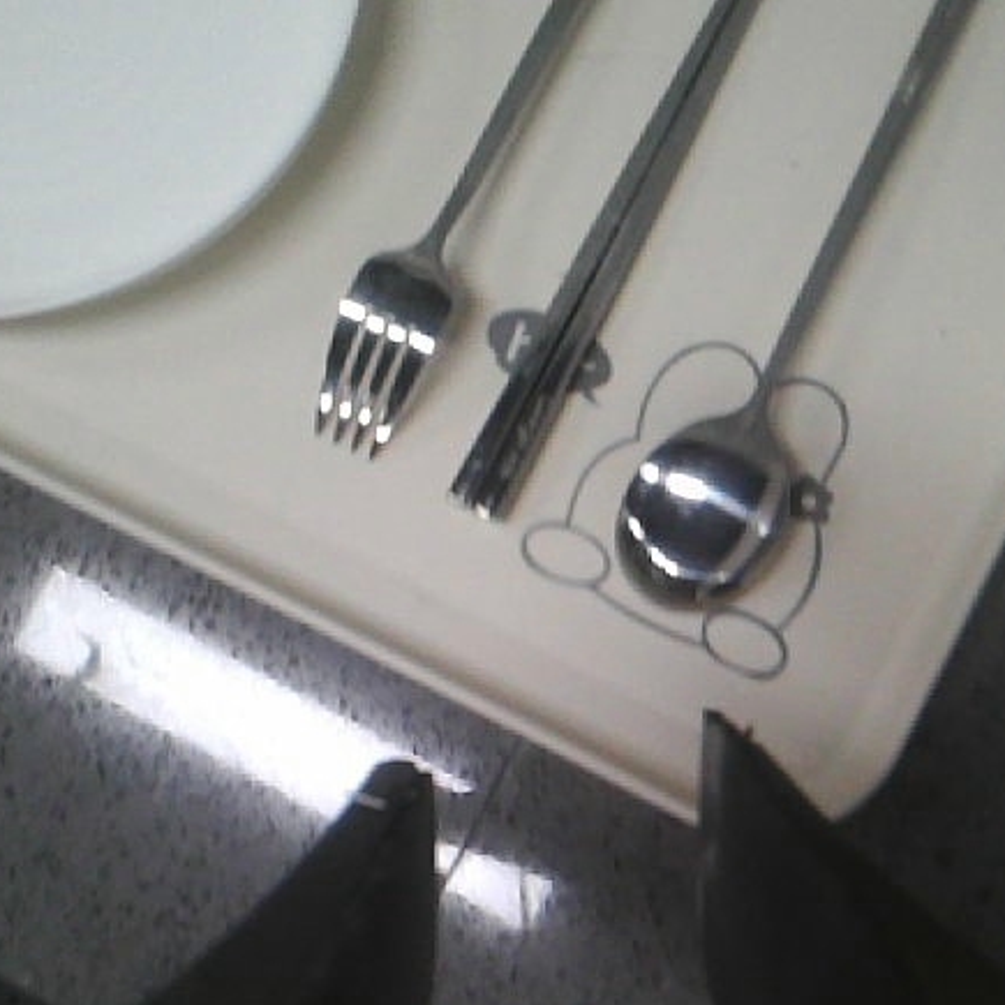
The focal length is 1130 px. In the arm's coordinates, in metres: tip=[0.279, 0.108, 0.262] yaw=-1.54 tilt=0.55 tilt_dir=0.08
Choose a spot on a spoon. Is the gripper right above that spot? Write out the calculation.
Spoon: pixel (710, 509)
Going straight down, the gripper lands at: (600, 785)
Error right in the picture ~ 0.028 m
Error up in the picture ~ 0.060 m
Picture right, in the arm's axes = (cos(yaw), sin(yaw)) = (cos(-1.54), sin(-1.54)) = (0.031, -1.000)
Picture up, in the arm's axes = (-sin(yaw), cos(yaw)) = (1.000, 0.031)
Move = error right * picture right + error up * picture up = 0.028 * (0.031, -1.000) + 0.060 * (1.000, 0.031) = (0.061, -0.026) m
New position = tip + move = (0.279, 0.108) + (0.061, -0.026) = (0.340, 0.082) m
Distance to move = sqrt(0.061**2 + (-0.026)**2) = 0.066 m
Lined up (within 0.02 m)? 0.066 >= 0.02, so no
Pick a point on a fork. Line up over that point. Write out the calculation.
Fork: pixel (400, 322)
Going straight down, the gripper lands at: (600, 785)
Error right in the picture ~ -0.043 m
Error up in the picture ~ 0.107 m
Picture right, in the arm's axes = (cos(yaw), sin(yaw)) = (cos(-1.54), sin(-1.54)) = (0.031, -1.000)
Picture up, in the arm's axes = (-sin(yaw), cos(yaw)) = (1.000, 0.031)
Move = error right * picture right + error up * picture up = -0.043 * (0.031, -1.000) + 0.107 * (1.000, 0.031) = (0.106, 0.046) m
New position = tip + move = (0.279, 0.108) + (0.106, 0.046) = (0.385, 0.154) m
Distance to move = sqrt(0.106**2 + 0.046**2) = 0.116 m
Already lined up (within 0.02 m)? 0.116 >= 0.02, so no
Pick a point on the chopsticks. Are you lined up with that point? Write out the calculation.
Chopsticks: pixel (594, 276)
Going straight down, the gripper lands at: (600, 785)
Error right in the picture ~ 0.003 m
Error up in the picture ~ 0.120 m
Picture right, in the arm's axes = (cos(yaw), sin(yaw)) = (cos(-1.54), sin(-1.54)) = (0.031, -1.000)
Picture up, in the arm's axes = (-sin(yaw), cos(yaw)) = (1.000, 0.031)
Move = error right * picture right + error up * picture up = 0.003 * (0.031, -1.000) + 0.120 * (1.000, 0.031) = (0.120, 0.001) m
New position = tip + move = (0.279, 0.108) + (0.120, 0.001) = (0.399, 0.109) m
Distance to move = sqrt(0.120**2 + 0.001**2) = 0.120 m
Lined up (within 0.02 m)? 0.120 >= 0.02, so no
